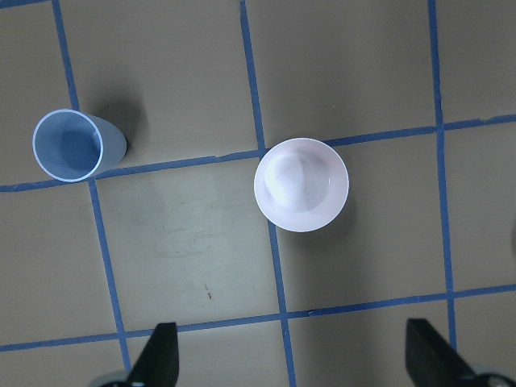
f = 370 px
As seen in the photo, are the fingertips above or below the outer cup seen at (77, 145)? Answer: Below.
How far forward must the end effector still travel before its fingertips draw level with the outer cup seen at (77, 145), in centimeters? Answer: 34.0 cm.
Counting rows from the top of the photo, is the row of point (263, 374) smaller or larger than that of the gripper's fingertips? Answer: Larger.
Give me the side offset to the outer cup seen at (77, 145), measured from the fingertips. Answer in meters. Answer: Left: 0.254 m.
